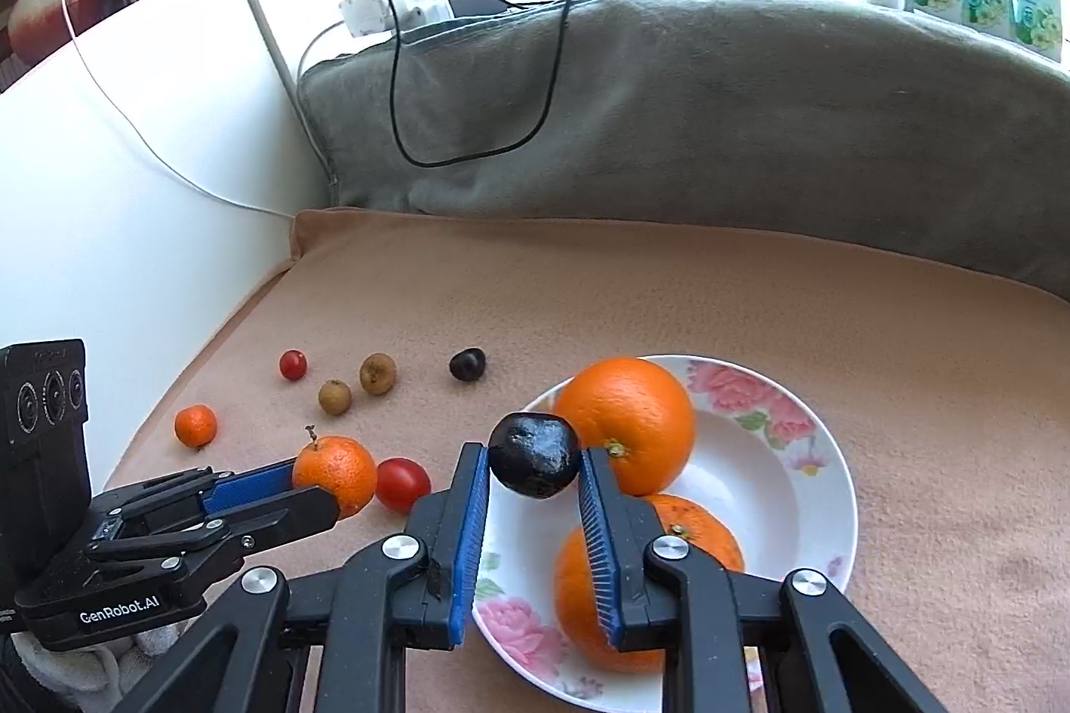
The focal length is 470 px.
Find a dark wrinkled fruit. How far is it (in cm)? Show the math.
Position in the image: (533, 454)
Endpoints: (488, 452), (581, 458)
Size in pixels = sqrt((581 - 488)^2 + (458 - 452)^2) = 93 px
True size ≈ 2.4 cm
Depth = focal length * true size / size in pixels = 470 * 2.4 / 93 = 12.1 cm
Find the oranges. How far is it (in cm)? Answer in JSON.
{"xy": [628, 424], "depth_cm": 16.9}
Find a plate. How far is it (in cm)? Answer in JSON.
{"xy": [790, 507], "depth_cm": 18.1}
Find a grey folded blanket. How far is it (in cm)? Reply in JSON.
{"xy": [677, 115], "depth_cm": 27.1}
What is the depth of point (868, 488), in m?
0.182
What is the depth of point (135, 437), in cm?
36.3
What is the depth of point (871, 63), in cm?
18.4
